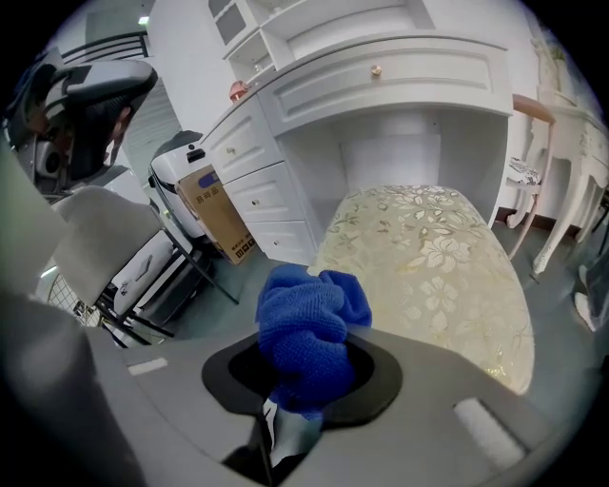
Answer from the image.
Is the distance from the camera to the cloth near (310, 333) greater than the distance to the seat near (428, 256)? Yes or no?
no
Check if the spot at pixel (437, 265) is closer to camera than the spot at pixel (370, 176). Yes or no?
yes
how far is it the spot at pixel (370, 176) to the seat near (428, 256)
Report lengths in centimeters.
89.5 cm
